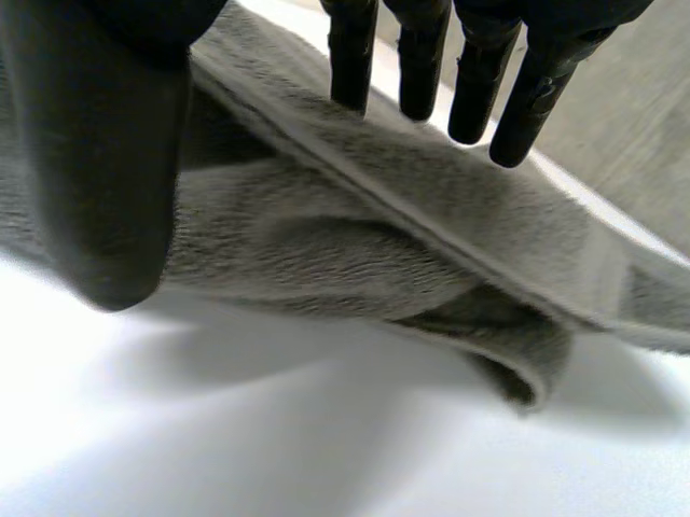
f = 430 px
Q: Give me the depth of the spot at (566, 133). (in mm)
A: 581
Q: Give me the depth of the spot at (673, 54). (in mm)
A: 485
Q: Give me the depth of the spot at (587, 86). (in mm)
A: 556
Q: Give me the depth of the spot at (660, 17). (in mm)
A: 491
Q: Give me the depth of the spot at (676, 157). (in mm)
A: 492
